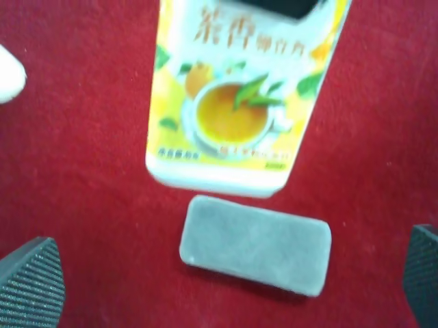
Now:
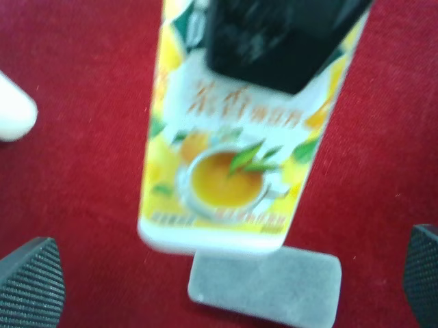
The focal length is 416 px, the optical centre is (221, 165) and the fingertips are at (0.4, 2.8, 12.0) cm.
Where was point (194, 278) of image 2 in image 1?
[185, 240]
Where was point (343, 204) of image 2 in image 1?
[335, 172]
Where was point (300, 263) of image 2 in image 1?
[291, 228]
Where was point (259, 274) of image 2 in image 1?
[250, 237]
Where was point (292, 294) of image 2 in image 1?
[282, 258]
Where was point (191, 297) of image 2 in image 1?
[183, 259]
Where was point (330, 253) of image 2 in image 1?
[321, 219]
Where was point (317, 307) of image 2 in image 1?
[306, 271]
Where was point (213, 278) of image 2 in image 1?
[205, 241]
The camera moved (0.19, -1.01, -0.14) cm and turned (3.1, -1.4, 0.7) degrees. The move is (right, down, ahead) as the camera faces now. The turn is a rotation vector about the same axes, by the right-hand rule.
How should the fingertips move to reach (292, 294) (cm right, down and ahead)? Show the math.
In image 1: (282, 258)
Lens distortion: small, but the point shifts too little to triangulate reliably
Depth by eye ≈ 31.1 cm
Right of the camera = (x - centre x) · depth / focal length = (292 - 221) · 31.1 / 416 = 5.3 cm
Down from the camera = (y - centre y) · depth / focal length = (294 - 165) · 31.1 / 416 = 9.6 cm
Offset = (right, down, depth) - fingertips = (5.3, 9.6, 31.1) - (0.4, 2.8, 12.0) = (4.9, 6.8, 19.1) cm
Would closing now pinch that exact spot? no
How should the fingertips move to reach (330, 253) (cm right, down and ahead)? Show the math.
In image 1: (321, 219)
Lens distortion: small
Without the rotation = (321, 219) rotated by (-3.1, 1.4, -0.7) degrees = (334, 241)
Shift in y = 241 - 253 = -12 px
Pixels from centre = 241 - 165 = 76 px
Depth = (focal length · move down - pixels from centre · move ahead) / shift = (416 · (-1.01) - 76 · (-0.14)) / (-12) = (-420.16 - (-10.64)) / (-12) = -409.52 / (-12) = 34.1 cm
Right of the camera = (x - centre x) · depth / focal length = (330 - 221) · 34.1 / 416 = 8.9 cm
Down from the camera = (y - centre y) · depth / focal length = (253 - 165) · 34.1 / 416 = 7.2 cm
Offset = (right, down, depth) - fingertips = (8.9, 7.2, 34.1) - (0.4, 2.8, 12.0) = (8.5, 4.4, 22.1) cm
Would closing now pinch that exact spot? no
